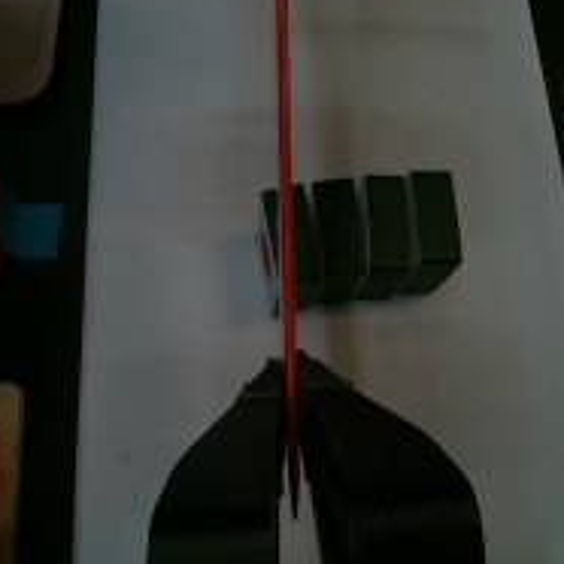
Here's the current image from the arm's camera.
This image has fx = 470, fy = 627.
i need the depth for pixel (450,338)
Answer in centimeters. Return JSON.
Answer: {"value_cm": 22.6}
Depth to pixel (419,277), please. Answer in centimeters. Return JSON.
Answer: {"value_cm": 21.4}
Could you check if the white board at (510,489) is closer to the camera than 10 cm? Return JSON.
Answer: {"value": false}
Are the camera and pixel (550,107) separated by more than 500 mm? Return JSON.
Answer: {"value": false}
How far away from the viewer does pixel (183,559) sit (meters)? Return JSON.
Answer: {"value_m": 0.069}
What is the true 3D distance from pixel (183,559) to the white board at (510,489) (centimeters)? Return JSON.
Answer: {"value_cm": 18.5}
